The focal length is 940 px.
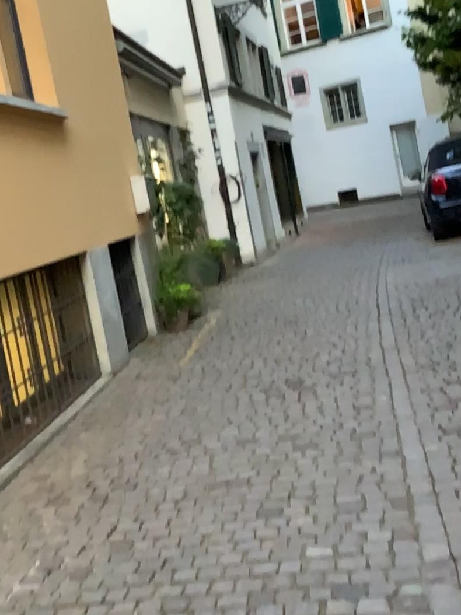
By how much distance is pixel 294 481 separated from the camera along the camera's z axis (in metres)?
3.98

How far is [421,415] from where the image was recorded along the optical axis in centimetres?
459

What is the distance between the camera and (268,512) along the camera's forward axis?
3.69 meters

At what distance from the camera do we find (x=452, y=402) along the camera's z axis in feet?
15.5

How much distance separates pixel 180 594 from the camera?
3081 mm

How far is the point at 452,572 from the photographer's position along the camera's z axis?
2972 millimetres

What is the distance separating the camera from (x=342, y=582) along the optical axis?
3020mm
